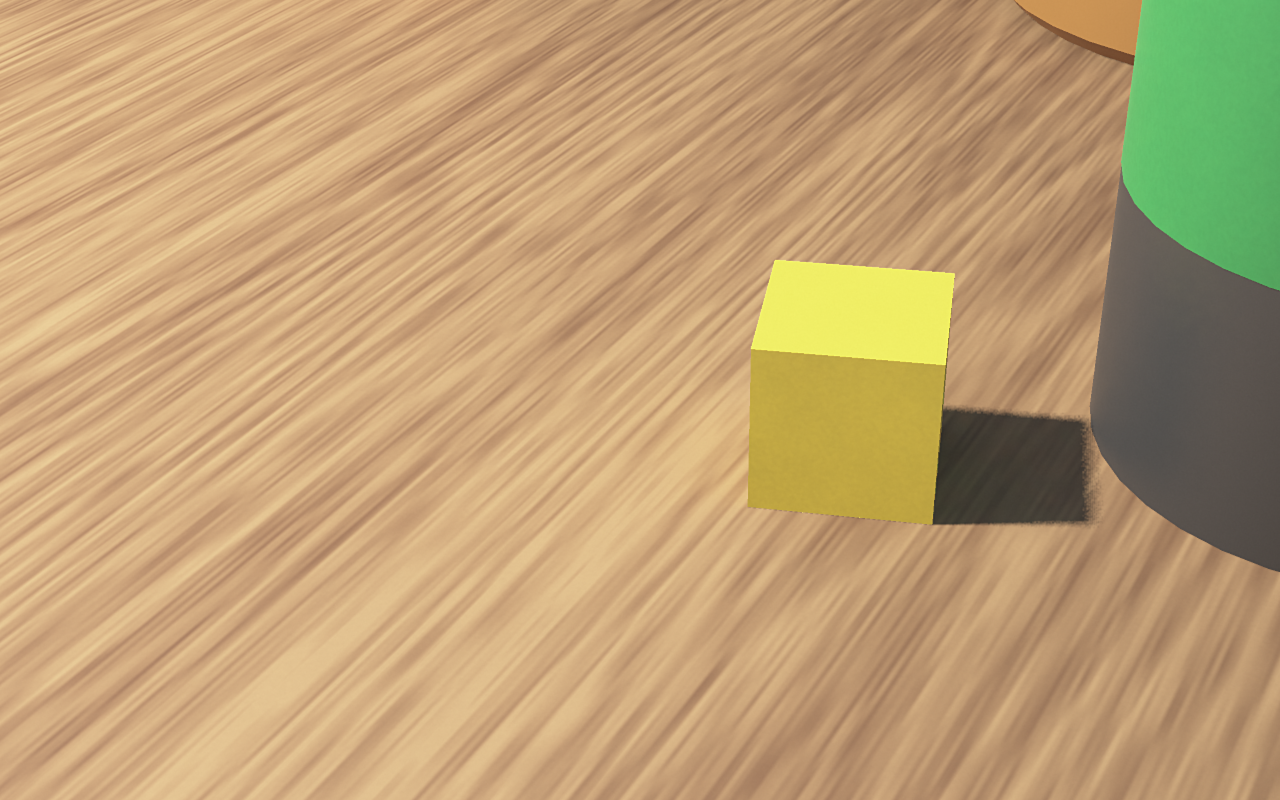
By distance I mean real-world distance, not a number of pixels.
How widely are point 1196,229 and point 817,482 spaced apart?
6.0cm

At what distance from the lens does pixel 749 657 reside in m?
0.240

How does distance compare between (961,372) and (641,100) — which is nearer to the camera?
(961,372)

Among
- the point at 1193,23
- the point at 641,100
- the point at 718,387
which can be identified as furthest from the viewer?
the point at 641,100

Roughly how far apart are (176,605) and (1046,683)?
111mm

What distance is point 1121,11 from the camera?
393 millimetres

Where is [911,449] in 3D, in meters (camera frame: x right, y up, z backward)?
(0.036, -0.007, -0.257)

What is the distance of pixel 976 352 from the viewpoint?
302mm

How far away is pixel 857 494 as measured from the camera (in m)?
0.263

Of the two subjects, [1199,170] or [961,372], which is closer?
[1199,170]

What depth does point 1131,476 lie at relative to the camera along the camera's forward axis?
0.269 metres

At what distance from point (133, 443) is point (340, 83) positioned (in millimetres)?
136

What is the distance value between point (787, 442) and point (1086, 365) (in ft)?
0.207

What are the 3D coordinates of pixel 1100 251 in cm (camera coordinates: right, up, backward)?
(7.9, 2.5, -33.1)

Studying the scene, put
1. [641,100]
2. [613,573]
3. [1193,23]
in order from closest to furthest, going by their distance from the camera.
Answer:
[1193,23]
[613,573]
[641,100]

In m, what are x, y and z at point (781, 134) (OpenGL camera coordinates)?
(0.027, 0.051, -0.374)

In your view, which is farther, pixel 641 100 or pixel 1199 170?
pixel 641 100

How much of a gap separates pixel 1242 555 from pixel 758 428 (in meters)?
0.066

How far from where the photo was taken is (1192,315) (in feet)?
0.813

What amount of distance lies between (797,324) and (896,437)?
0.79 inches

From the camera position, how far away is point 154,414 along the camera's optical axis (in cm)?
29.0

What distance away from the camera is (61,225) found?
344 millimetres

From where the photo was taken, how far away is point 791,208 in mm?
346
